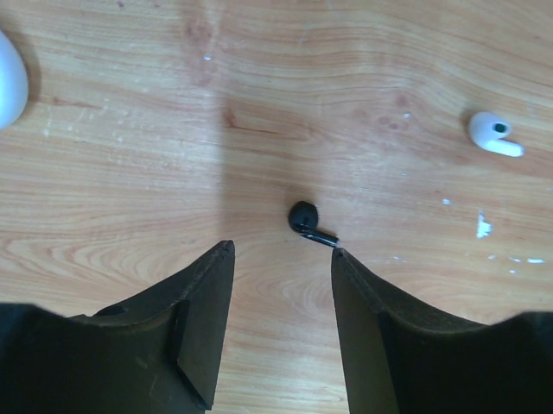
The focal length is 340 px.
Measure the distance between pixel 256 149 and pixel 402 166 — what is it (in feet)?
0.23

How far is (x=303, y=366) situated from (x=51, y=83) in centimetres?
21.0

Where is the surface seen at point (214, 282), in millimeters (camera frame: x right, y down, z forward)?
(-22, 24, 109)

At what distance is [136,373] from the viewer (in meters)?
0.06

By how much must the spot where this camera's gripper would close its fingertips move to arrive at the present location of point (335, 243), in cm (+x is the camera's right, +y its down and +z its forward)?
(2.9, -0.1, 3.1)

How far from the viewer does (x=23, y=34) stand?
13.7 cm

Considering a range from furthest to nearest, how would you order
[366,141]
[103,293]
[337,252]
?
1. [103,293]
2. [366,141]
3. [337,252]

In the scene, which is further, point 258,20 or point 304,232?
point 304,232

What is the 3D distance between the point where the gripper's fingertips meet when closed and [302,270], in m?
0.04

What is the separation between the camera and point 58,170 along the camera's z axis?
0.530 feet

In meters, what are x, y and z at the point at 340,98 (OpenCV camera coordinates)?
(0.026, -0.050, 0.151)

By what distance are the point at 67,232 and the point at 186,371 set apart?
0.13 m

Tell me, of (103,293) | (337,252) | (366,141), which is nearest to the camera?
(337,252)

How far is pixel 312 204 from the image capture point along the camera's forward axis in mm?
172

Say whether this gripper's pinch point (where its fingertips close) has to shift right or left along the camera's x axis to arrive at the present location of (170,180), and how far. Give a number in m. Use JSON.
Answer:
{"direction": "left", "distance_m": 0.054}

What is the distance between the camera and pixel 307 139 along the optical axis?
0.519 ft

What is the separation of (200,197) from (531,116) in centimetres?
16.3

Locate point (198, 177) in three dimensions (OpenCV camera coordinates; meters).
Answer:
(-0.041, -0.016, 0.165)

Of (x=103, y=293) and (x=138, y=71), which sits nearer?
(x=138, y=71)

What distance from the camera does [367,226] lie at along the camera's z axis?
17.8 cm

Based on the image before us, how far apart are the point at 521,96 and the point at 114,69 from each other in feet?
0.60

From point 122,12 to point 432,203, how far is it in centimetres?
16.6

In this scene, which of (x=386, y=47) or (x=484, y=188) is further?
(x=484, y=188)

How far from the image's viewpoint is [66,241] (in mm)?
178

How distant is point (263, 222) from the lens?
176 mm

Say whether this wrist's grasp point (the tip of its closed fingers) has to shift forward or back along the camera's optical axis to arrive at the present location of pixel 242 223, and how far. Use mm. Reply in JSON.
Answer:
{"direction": "forward", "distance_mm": 27}

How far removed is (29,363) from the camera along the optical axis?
0.117 ft
